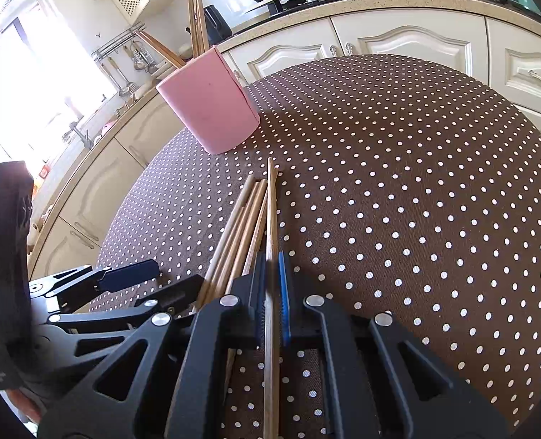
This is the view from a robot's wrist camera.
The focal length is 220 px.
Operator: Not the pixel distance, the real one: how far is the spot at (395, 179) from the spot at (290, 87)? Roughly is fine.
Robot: 23 cm
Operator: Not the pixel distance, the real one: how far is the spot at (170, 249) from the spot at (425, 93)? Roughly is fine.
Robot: 30 cm
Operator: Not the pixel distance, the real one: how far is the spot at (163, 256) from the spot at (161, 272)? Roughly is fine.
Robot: 2 cm
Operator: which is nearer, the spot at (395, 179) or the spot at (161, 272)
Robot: The spot at (395, 179)
